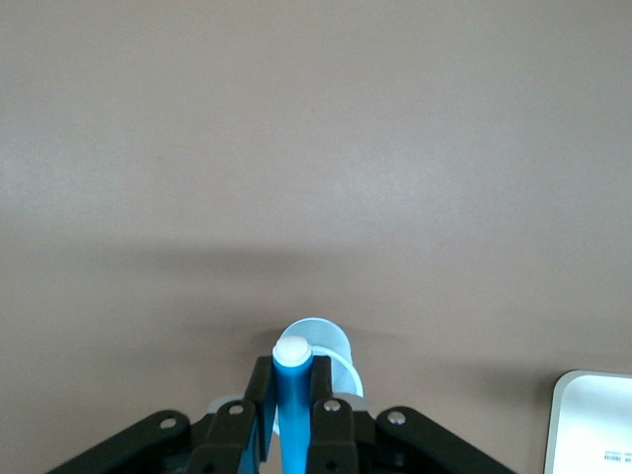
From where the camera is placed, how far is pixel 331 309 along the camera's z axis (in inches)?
16.32

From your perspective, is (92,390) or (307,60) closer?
(307,60)

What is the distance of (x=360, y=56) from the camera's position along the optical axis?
0.397 metres

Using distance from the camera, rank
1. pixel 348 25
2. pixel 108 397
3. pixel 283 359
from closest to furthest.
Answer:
1. pixel 283 359
2. pixel 348 25
3. pixel 108 397

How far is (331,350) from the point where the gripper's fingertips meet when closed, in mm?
195

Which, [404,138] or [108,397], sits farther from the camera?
[108,397]

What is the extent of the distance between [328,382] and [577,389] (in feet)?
1.262

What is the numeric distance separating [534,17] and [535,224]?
0.701 ft

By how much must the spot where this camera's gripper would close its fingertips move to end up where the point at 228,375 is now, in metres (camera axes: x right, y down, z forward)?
(-0.089, 0.093, 0.259)

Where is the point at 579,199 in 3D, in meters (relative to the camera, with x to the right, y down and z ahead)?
(0.275, -0.041, 0.399)

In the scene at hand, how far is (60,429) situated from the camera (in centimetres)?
43.2

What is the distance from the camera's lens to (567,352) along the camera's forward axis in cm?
40.8

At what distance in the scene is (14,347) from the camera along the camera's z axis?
0.428 m

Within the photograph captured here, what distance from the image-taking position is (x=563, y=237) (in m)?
0.402

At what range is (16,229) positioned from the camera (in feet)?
1.380

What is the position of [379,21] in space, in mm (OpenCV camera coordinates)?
(64, -226, 395)

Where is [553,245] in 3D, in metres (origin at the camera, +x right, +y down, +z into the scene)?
(0.250, 0.007, 0.403)

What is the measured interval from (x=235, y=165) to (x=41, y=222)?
0.226 meters

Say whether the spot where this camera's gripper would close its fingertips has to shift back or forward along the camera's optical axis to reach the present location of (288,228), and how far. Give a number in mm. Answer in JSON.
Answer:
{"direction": "forward", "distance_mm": 247}

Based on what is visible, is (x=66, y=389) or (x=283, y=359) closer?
(x=283, y=359)

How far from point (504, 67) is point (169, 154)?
0.364 meters

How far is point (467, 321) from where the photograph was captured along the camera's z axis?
41.0cm

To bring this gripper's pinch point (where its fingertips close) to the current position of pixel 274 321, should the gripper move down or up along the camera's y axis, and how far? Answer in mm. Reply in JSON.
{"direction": "down", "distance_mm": 31}

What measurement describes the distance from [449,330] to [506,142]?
207 millimetres

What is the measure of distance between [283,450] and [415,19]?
41.0cm

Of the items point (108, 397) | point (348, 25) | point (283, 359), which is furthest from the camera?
point (108, 397)

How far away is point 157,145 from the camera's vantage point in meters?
0.410
